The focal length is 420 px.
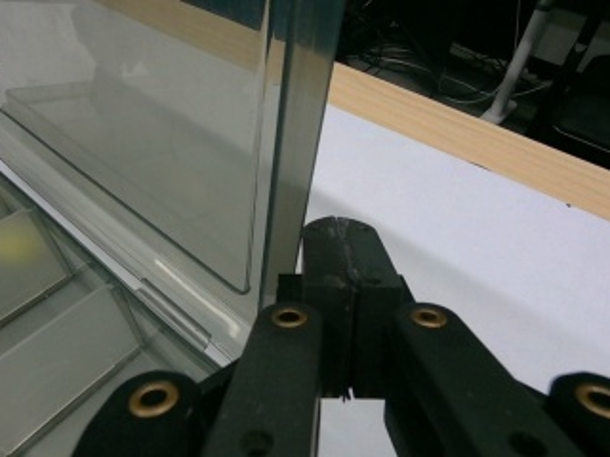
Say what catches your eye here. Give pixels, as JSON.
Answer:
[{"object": "lid", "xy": [134, 143]}]

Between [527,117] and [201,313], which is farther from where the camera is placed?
[527,117]

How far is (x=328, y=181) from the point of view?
0.755ft

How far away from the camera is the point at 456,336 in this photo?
0.215 feet

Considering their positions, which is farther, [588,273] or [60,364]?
[588,273]

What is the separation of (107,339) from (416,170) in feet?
0.596

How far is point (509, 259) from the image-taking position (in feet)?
0.653

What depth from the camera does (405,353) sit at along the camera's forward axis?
0.066 metres

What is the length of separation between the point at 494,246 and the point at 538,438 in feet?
0.563

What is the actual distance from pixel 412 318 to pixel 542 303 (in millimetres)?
144

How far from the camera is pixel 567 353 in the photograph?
0.168m

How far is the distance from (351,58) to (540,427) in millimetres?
1886

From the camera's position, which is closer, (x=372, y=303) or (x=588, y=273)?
(x=372, y=303)

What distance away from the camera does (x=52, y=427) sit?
0.135m

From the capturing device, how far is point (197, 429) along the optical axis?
53 millimetres

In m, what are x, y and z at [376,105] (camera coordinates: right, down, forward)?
(0.058, -0.100, 0.336)

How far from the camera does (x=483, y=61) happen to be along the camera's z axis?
1759mm

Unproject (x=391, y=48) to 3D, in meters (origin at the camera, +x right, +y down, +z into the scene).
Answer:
(0.372, -0.773, 1.774)
